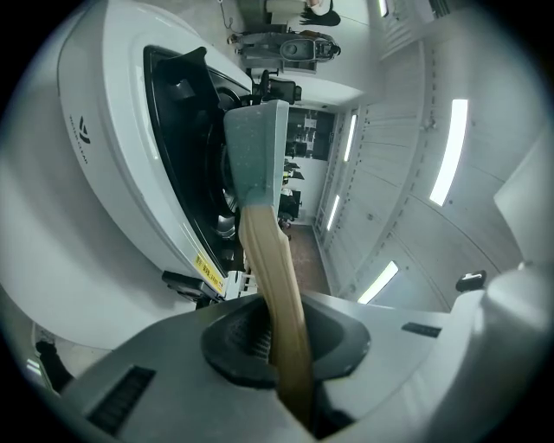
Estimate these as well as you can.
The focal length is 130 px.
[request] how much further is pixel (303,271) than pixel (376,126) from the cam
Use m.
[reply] It's 1.42 meters deeper.
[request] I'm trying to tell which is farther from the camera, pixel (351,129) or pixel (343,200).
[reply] I think pixel (343,200).
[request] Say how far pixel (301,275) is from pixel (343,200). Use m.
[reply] Just about 2.51 meters.
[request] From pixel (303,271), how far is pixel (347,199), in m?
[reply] My estimate is 2.44 meters.
